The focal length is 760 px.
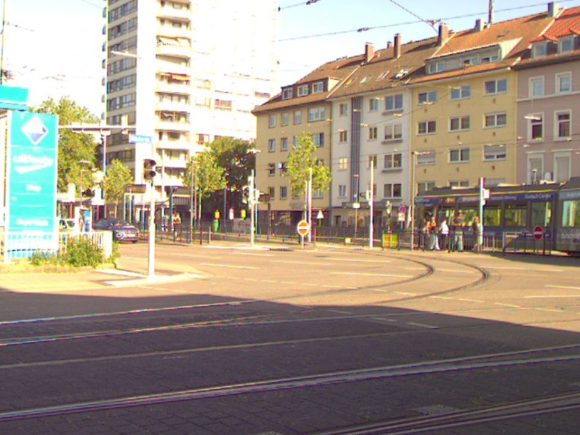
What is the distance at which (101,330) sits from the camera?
8.46 m

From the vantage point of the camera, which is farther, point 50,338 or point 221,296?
point 221,296

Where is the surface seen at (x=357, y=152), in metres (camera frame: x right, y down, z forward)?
(6.50, -6.35, 80.90)

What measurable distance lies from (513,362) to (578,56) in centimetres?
6122

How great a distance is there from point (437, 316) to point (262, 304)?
2.49 metres

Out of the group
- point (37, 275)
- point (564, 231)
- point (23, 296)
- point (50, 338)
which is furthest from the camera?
point (564, 231)

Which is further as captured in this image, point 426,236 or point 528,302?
point 426,236

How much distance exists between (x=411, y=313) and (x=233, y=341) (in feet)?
12.5

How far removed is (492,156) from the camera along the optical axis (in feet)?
229

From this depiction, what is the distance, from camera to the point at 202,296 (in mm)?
12853

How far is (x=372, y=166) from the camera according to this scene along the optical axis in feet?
261

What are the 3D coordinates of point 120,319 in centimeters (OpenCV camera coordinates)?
(-214, 125, 945)

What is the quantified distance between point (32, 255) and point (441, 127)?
59.5 m

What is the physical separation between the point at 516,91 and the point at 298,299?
195ft

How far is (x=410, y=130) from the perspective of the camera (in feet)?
250

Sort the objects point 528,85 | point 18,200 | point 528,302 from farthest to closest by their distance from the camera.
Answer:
1. point 528,85
2. point 18,200
3. point 528,302

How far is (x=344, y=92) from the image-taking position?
270 ft

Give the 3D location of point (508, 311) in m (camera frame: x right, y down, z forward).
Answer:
(3.08, 1.32, 12.00)

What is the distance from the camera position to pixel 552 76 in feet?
217

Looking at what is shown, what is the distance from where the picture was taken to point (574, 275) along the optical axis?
19.9m

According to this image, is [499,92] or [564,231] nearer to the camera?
[564,231]

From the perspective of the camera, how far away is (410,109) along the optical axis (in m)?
76.0

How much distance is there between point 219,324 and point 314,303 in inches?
117
